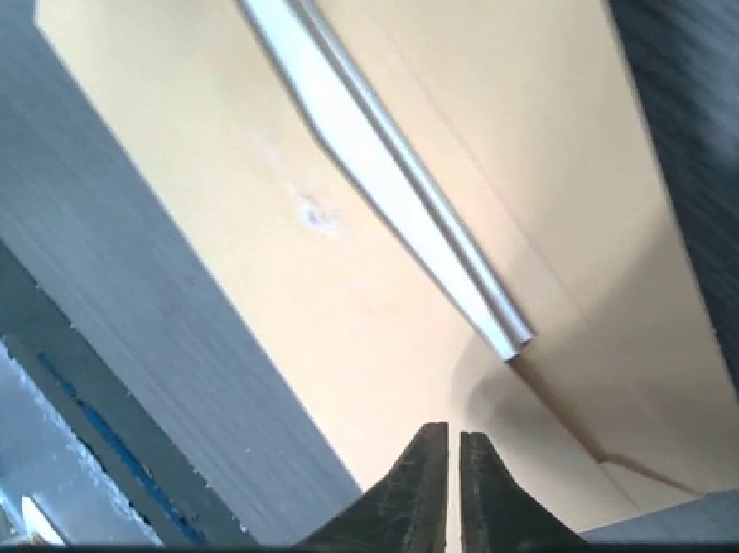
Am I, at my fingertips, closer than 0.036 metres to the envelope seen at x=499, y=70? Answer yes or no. No
